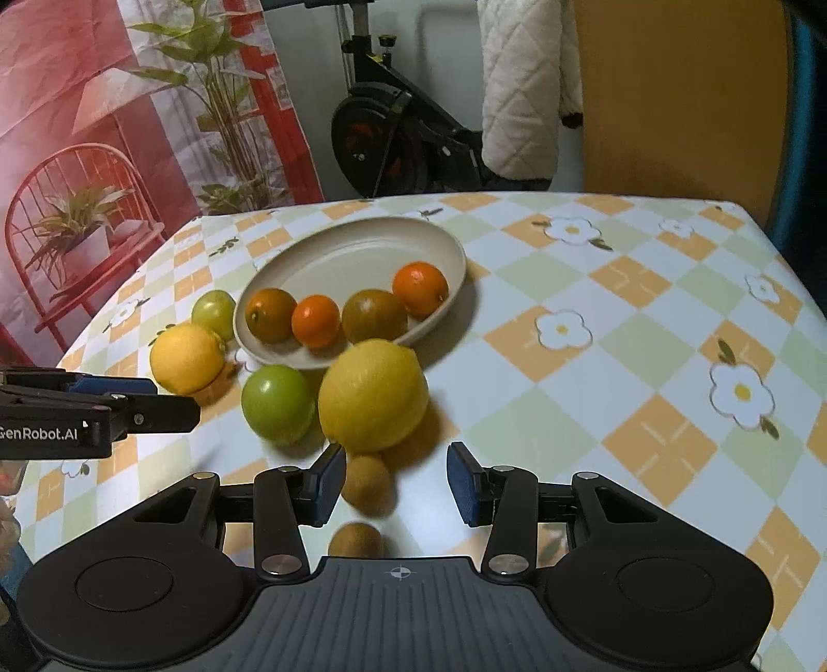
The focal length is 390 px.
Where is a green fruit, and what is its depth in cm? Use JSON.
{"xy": [277, 397], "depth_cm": 21.9}
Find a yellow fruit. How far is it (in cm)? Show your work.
Location: (374, 391)
Edges: (319, 416), (423, 375)
Size in pixels = sqrt((423 - 319)^2 + (416 - 375)^2) = 112 px
True size ≈ 5.9 cm
Distance = focal length * true size / size in pixels = 390 * 5.9 / 112 = 20.5 cm
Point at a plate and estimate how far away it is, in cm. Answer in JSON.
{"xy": [349, 257], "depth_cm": 36.2}
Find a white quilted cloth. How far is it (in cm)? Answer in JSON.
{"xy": [544, 89], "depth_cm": 54.4}
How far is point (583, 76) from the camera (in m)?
0.39
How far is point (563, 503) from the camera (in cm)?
8.5
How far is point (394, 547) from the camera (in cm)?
18.2
